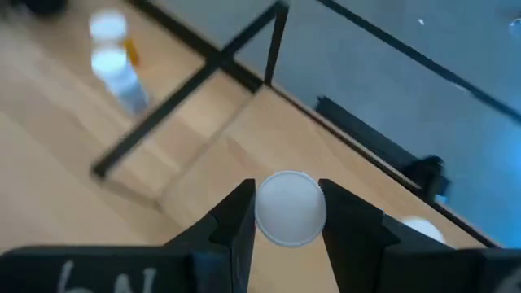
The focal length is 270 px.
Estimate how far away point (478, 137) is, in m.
1.41
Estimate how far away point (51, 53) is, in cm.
39.1
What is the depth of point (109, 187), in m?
0.33
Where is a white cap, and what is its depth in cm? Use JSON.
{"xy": [290, 200], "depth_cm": 9.3}
